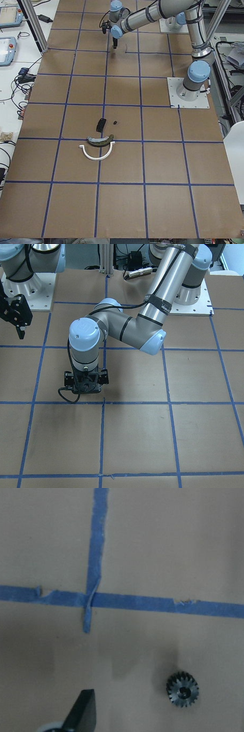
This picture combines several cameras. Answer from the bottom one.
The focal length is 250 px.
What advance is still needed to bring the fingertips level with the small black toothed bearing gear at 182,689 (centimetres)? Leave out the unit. 0.5
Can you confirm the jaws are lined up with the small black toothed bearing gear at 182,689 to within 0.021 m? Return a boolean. true
